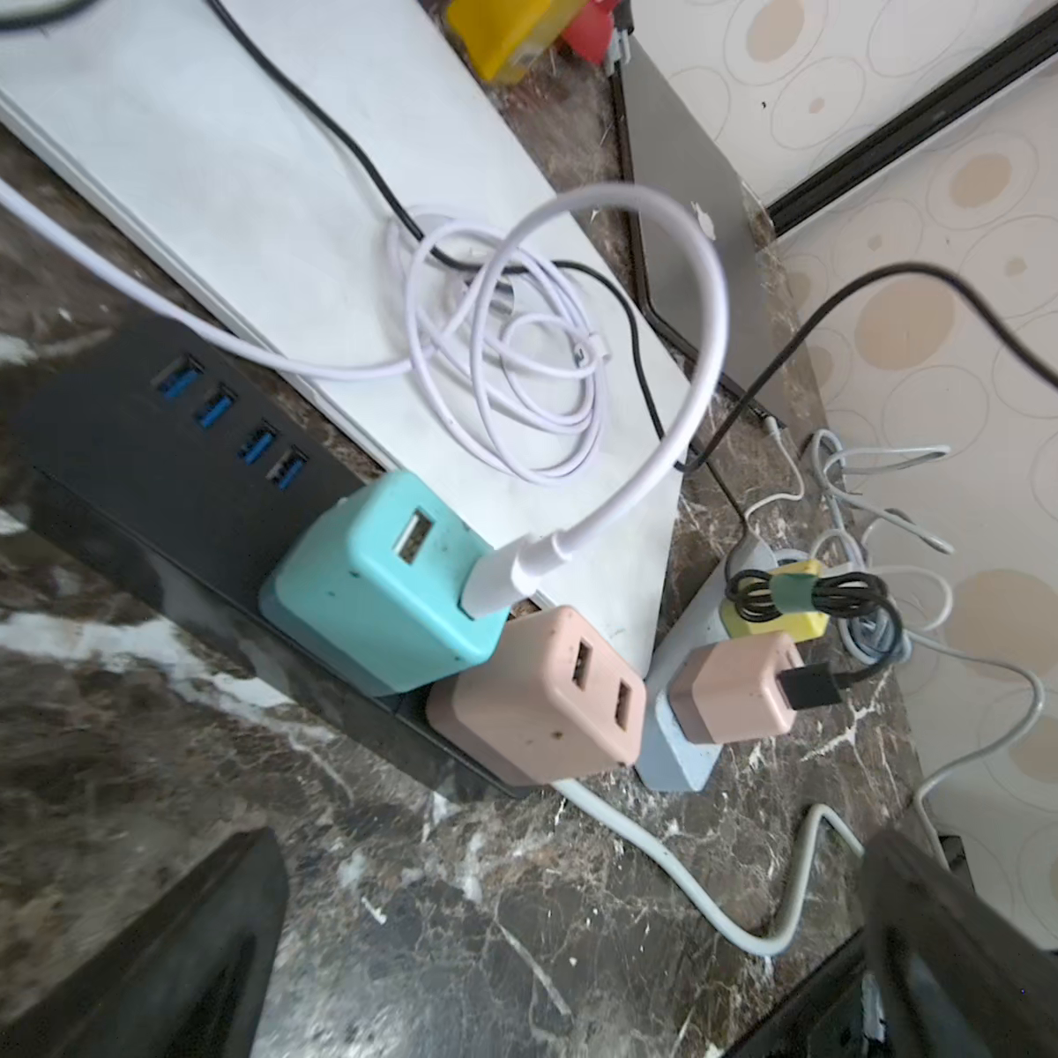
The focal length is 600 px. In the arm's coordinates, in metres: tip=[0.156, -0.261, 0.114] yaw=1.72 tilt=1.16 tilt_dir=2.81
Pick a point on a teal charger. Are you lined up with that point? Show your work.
Teal charger: at (368, 582)
Going straight down, the gripper lands at: (284, 863)
Offset right in the picture: about -0.027 m (measured parallel to the ground, though from here the point appears right of the landing spot)
Offset up in the picture: about 0.045 m
Picture right, in the arm's axes = (cos(yaw), sin(yaw)) = (cos(1.72), sin(1.72)) = (-0.149, 0.989)
Picture up, in the arm's axes = (-sin(yaw), cos(yaw)) = (-0.989, -0.149)
Move = offset right * picture right + offset up * picture up = -0.027 * (-0.149, 0.989) + 0.045 * (-0.989, -0.149) = (-0.040, -0.033) m
Goal = tip + move = (0.156, -0.261) + (-0.040, -0.033) = (0.116, -0.294) m
Distance to move = sqrt((-0.040)^2 + (-0.033)^2) = 0.052 m
Lined up (within 0.02 m)? 0.052 >= 0.02, so no
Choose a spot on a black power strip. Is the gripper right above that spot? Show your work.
Black power strip: at (180, 482)
Going straight down, the gripper lands at: (284, 863)
Offset right in the picture: about -0.055 m
Offset up in the picture: about 0.073 m
Picture right, in the arm's axes = (cos(yaw), sin(yaw)) = (cos(1.72), sin(1.72)) = (-0.149, 0.989)
Picture up, in the arm's axes = (-sin(yaw), cos(yaw)) = (-0.989, -0.149)
Move = offset right * picture right + offset up * picture up = -0.055 * (-0.149, 0.989) + 0.073 * (-0.989, -0.149) = (-0.064, -0.065) m
Goal = tip + move = (0.156, -0.261) + (-0.064, -0.065) = (0.092, -0.326) m
Distance to move = sqrt((-0.064)^2 + (-0.065)^2) = 0.091 m
Lined up (within 0.02 m)? 0.091 >= 0.02, so no
